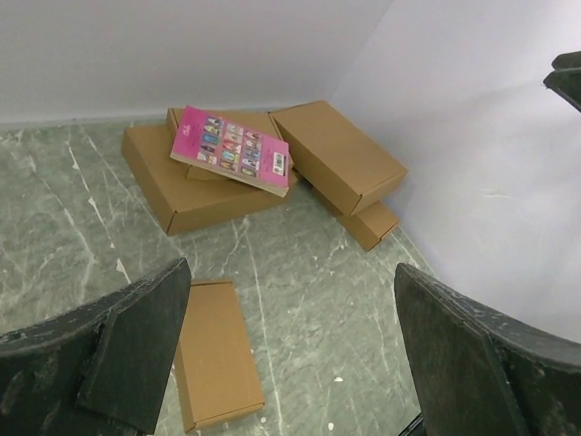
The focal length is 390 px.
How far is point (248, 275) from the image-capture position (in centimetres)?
65.5

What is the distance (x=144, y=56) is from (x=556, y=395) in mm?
733

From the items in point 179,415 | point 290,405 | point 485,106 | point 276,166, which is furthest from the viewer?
point 485,106

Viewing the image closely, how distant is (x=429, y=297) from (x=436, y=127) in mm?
805

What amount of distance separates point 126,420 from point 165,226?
1.776ft

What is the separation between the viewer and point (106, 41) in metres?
0.603

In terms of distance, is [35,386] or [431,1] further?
[431,1]

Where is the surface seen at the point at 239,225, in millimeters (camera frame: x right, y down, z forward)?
(-92, 13, 707)

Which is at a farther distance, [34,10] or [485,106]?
[485,106]

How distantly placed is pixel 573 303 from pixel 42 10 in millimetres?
988

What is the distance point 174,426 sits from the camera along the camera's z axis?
1.582ft

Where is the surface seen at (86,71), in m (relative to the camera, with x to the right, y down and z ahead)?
(-0.330, -0.237, 0.626)

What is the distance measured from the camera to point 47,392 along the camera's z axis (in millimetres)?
71

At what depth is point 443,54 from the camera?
793mm

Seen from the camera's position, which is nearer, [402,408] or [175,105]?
[402,408]

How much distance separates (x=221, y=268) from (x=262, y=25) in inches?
18.13

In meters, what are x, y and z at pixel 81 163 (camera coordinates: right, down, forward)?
(-0.342, -0.089, 0.635)

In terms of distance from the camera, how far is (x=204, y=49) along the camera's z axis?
0.714 metres

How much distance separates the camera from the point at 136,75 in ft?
2.242

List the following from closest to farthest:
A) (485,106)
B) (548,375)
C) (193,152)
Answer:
(548,375), (193,152), (485,106)

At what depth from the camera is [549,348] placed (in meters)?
0.071

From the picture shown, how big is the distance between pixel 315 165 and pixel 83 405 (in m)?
0.685

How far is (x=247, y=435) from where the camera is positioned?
512mm
